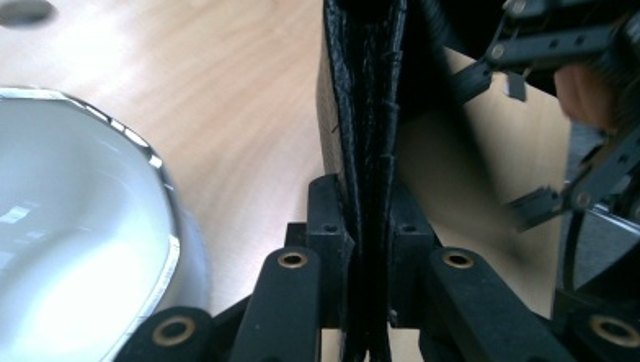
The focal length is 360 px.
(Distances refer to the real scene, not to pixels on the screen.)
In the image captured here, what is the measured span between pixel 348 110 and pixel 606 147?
14.1cm

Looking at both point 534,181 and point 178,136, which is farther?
point 534,181

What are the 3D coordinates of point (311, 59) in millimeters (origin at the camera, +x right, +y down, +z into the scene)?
(-9, -123, 360)

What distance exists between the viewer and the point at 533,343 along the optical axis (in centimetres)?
5.0

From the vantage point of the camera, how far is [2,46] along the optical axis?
29.8 cm

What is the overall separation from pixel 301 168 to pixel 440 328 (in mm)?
221

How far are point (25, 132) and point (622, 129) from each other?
26.8cm

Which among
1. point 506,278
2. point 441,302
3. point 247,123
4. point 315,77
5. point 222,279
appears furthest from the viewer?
point 315,77

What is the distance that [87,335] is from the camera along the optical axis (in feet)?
0.600

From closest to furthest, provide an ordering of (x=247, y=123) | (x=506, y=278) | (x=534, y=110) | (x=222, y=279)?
(x=222, y=279) < (x=506, y=278) < (x=247, y=123) < (x=534, y=110)

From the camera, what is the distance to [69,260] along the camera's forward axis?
0.647 feet

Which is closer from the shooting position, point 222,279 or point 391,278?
point 391,278

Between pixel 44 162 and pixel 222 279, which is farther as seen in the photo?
pixel 222 279

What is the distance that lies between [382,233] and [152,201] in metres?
0.142

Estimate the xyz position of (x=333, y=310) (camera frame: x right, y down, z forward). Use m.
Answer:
(0.003, 0.029, 0.079)

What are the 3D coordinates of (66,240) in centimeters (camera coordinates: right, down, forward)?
(-14.6, 3.4, 20.1)

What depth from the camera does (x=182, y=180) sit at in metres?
0.257

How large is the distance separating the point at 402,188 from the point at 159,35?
334 millimetres

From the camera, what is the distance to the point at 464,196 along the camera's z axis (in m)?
0.294

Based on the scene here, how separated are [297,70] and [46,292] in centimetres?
26.3

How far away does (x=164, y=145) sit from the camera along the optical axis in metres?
0.271

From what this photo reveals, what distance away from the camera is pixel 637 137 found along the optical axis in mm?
151

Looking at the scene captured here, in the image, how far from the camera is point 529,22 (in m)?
0.166
